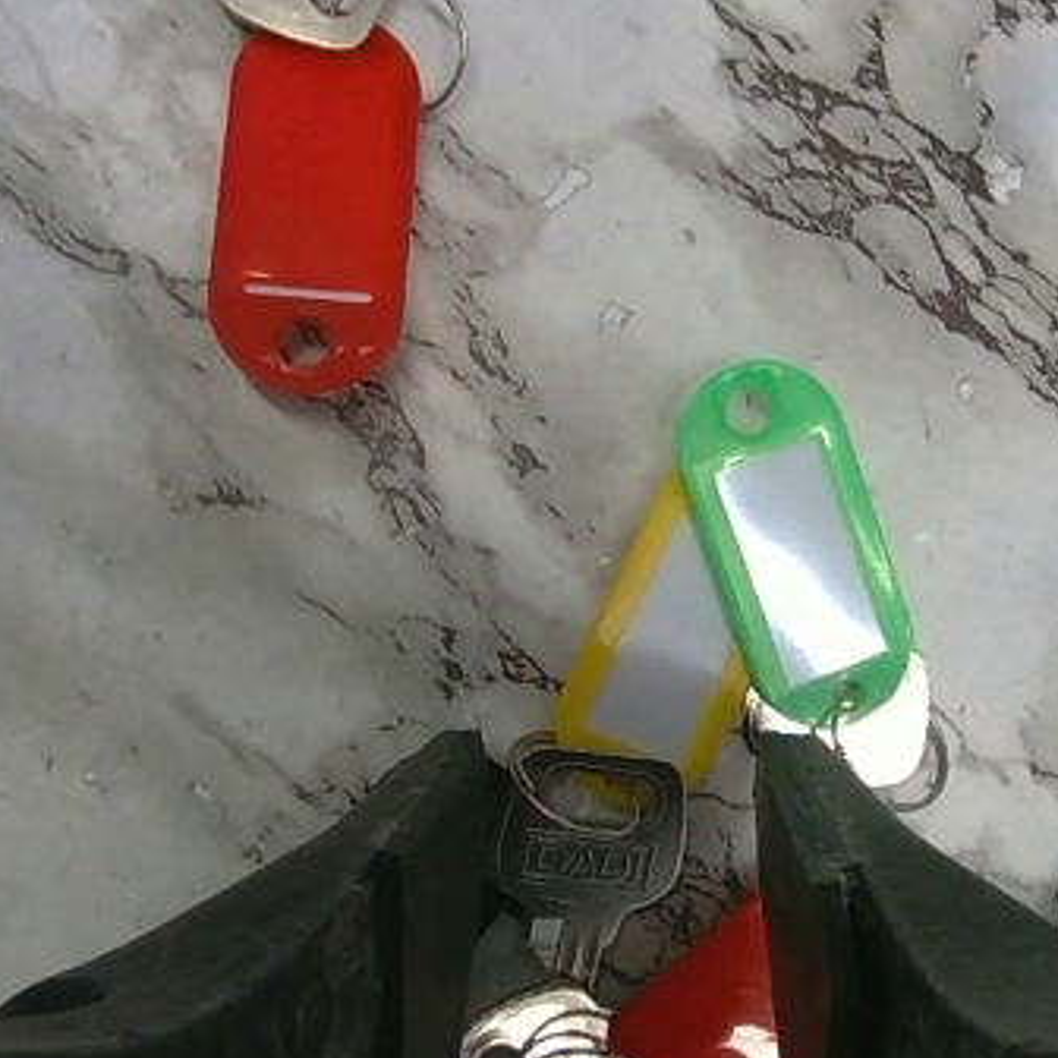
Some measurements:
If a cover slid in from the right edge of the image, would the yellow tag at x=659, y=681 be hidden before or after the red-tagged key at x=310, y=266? Before
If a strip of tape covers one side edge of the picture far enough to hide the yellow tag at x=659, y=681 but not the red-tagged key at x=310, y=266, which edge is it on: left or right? Right
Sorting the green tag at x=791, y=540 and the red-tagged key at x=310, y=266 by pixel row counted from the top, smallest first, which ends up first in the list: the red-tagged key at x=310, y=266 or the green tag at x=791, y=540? The red-tagged key
